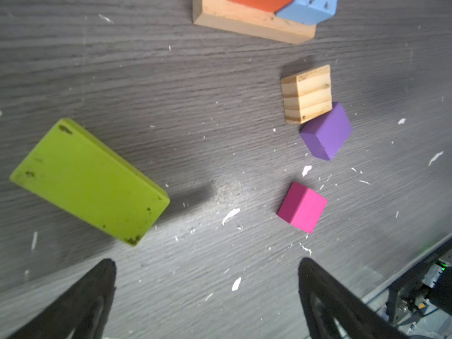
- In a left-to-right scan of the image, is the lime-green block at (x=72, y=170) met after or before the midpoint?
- before
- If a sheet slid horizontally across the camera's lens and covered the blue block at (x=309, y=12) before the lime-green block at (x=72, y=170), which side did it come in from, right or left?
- right
